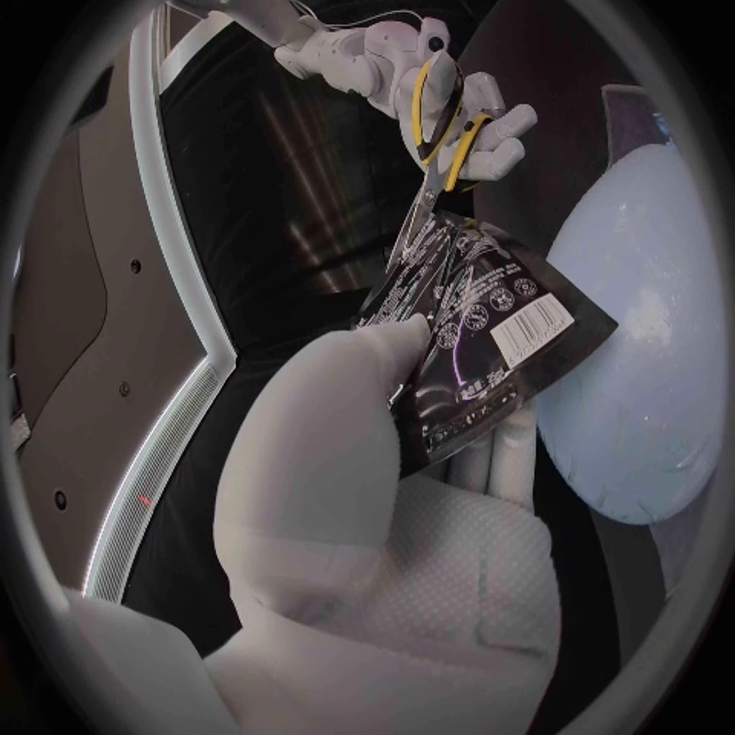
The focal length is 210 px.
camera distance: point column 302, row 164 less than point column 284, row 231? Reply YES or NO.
YES.
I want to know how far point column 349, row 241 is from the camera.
Point column 349, row 241 sits about 104.8cm away.
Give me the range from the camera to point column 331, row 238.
Depth: 104.4cm.
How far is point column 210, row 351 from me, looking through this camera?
Looks like 123.4cm.
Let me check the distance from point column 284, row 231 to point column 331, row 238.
Around 28.2cm.
